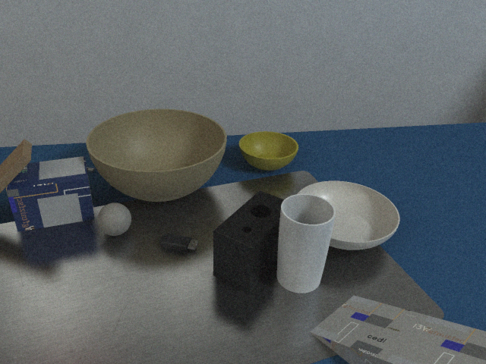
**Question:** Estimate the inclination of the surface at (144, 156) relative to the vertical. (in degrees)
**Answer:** 48°

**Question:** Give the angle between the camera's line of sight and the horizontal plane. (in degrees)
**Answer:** 32°

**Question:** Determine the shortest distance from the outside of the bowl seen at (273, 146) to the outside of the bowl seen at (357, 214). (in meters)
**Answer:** 0.080 metres

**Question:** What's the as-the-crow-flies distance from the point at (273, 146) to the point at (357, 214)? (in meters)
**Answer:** 0.200 metres

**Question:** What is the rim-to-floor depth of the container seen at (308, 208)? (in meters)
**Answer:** 0.091 metres

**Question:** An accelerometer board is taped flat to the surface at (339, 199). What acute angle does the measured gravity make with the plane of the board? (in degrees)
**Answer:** 49°

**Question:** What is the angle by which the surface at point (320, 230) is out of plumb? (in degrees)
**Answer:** 1°

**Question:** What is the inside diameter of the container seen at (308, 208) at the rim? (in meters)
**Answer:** 0.051 metres

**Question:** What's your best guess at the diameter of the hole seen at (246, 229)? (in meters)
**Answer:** 0.010 metres

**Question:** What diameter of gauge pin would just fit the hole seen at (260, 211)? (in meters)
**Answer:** 0.024 metres

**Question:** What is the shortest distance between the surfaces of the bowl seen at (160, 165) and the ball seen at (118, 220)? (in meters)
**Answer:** 0.021 metres

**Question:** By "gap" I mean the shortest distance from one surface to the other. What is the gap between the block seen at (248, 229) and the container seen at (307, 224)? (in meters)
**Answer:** 0.005 metres

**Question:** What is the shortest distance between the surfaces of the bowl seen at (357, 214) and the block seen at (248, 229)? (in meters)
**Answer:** 0.010 metres

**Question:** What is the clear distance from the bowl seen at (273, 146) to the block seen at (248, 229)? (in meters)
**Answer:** 0.129 metres

